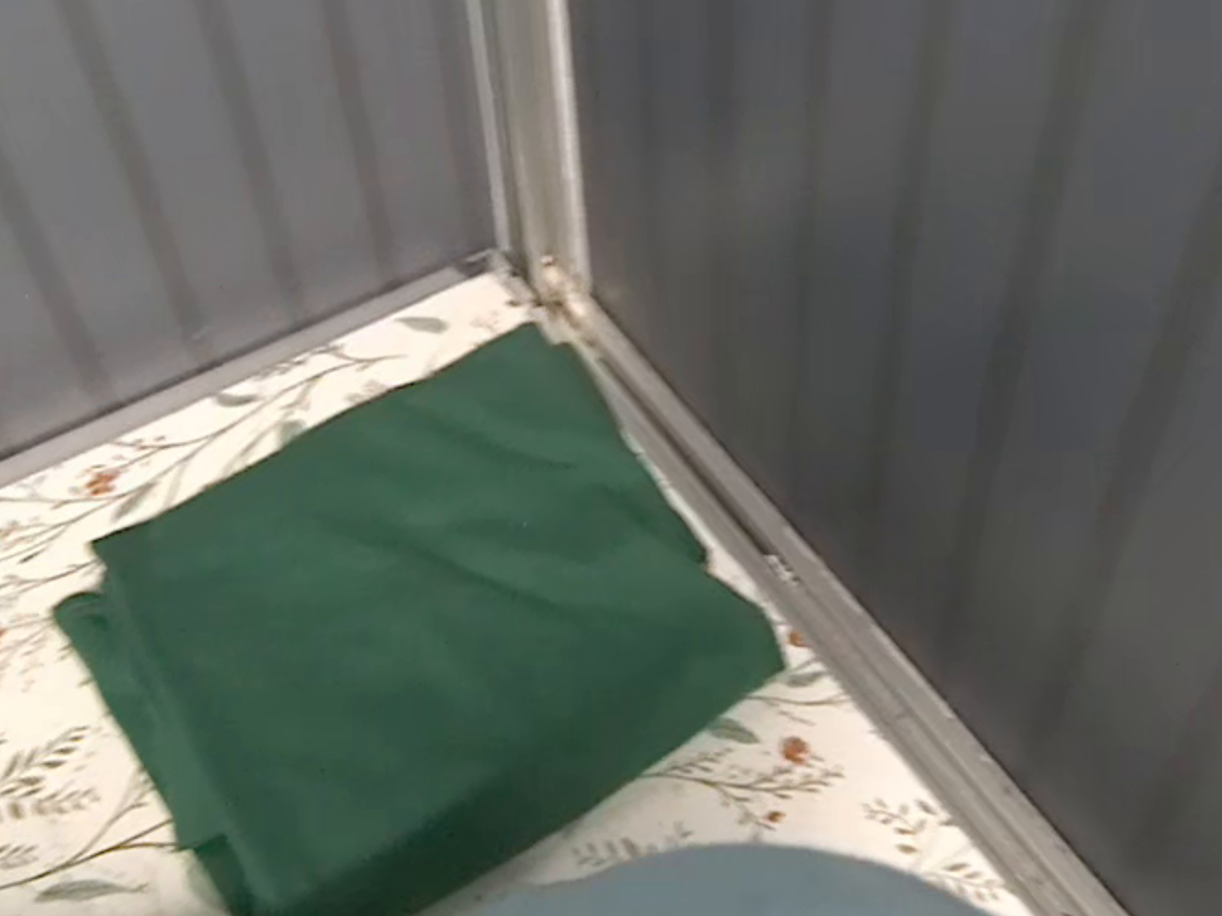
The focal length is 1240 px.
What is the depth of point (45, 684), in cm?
54.8
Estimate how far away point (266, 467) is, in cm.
56.8
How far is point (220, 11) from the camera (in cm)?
57.0
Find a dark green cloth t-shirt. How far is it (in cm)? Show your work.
Pixel: (404, 640)
Edge pixels: (157, 783), (663, 498)
Span in pixels = √((663 − 157)² + (783 − 498)²) = 581 px
Real span ≈ 23.1 cm
Depth = focal length × real span / span in pixels = 1240 × 23.1 / 581 = 49.3 cm
